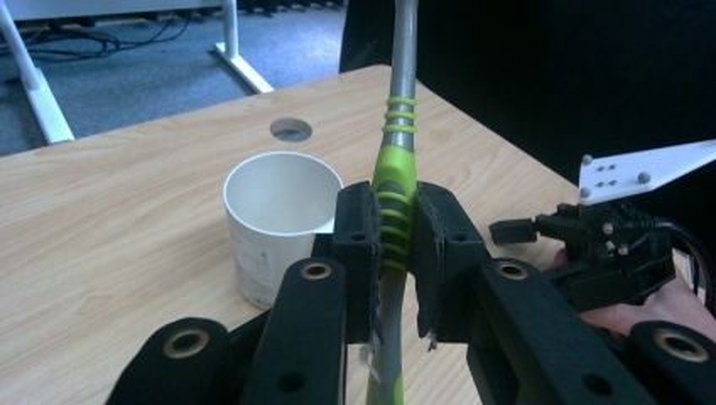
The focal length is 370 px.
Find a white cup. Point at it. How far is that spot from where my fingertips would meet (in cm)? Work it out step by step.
Where the fingertips would meet: at (389, 227), depth: about 11.4 cm
White cup: at (282, 186), depth: about 27.2 cm
Forward = object depth - fingertip depth = 27.2 - 11.4 = 15.8 cm
Right of the fingertips: about -6.5 cm
Down from the fingertips: about -2.0 cm
Total distance = sqrt(forward^2 + right^2 + down^2) = sqrt(15.8^2 + (-6.5)^2 + (-2.0)^2) = 17.2 cm
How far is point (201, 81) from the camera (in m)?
1.589
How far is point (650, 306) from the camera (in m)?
0.266
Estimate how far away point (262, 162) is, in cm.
25.2
